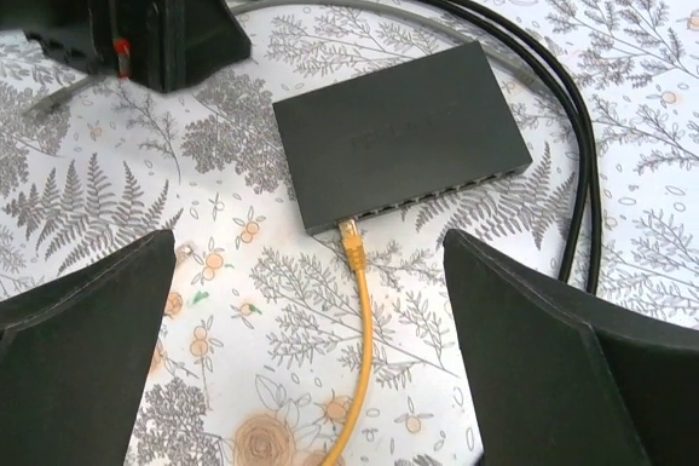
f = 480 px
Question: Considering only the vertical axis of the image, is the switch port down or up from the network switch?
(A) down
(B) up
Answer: (A)

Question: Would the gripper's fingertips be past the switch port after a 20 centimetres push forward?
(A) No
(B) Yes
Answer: (B)

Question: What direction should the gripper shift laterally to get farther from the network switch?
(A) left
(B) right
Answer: (A)

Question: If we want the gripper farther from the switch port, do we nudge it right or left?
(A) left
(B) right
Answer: (A)

